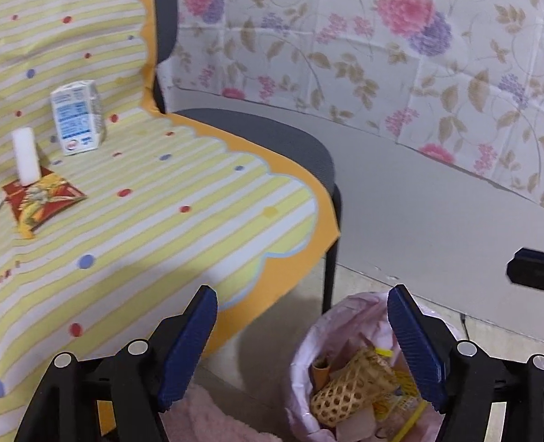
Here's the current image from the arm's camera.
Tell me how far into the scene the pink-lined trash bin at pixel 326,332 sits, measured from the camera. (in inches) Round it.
15
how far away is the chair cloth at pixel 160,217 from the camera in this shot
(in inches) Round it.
9
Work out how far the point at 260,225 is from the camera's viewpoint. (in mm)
239
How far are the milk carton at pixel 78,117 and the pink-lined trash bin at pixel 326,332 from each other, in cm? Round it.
48
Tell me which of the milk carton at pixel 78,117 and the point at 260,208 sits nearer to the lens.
point at 260,208
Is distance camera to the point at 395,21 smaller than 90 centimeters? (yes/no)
yes
